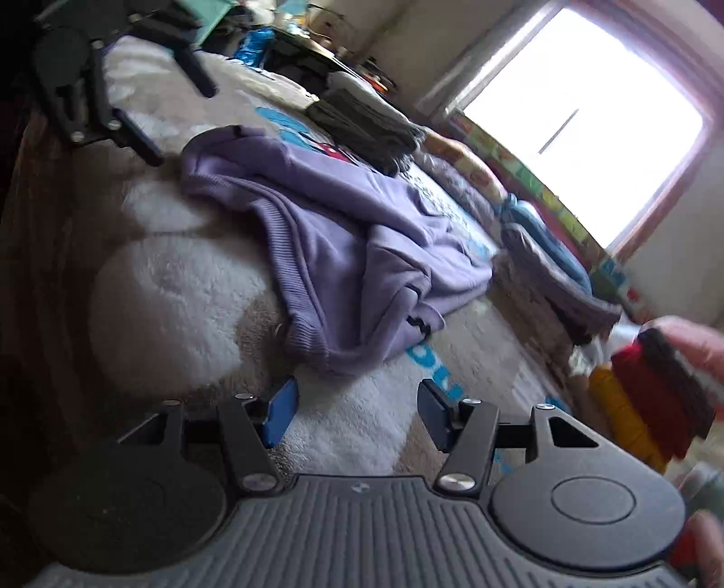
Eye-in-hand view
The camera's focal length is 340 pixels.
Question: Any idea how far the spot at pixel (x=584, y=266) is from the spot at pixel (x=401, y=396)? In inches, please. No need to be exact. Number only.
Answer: 69

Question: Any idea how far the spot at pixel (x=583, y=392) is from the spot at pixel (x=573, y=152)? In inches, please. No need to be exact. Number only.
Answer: 68

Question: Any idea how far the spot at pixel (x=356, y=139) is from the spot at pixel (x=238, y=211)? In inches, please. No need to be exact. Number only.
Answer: 21

